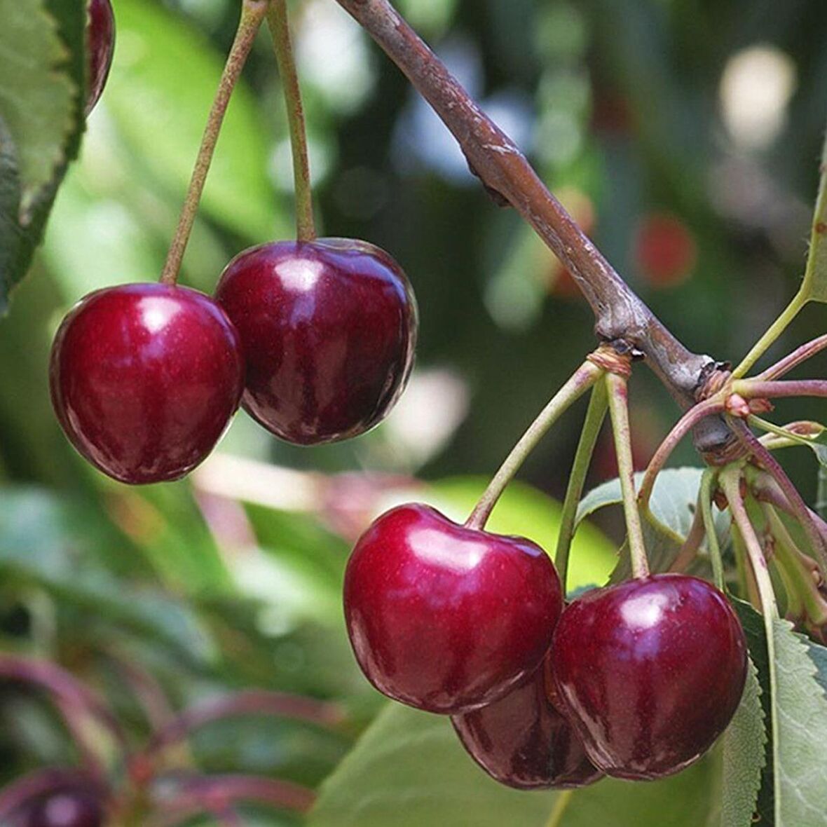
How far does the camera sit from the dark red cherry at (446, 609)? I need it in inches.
12.3
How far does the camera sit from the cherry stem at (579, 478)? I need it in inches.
12.8
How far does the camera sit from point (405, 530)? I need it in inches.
12.5
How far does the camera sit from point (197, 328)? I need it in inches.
12.5
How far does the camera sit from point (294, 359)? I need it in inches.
13.0
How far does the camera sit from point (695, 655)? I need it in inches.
12.1
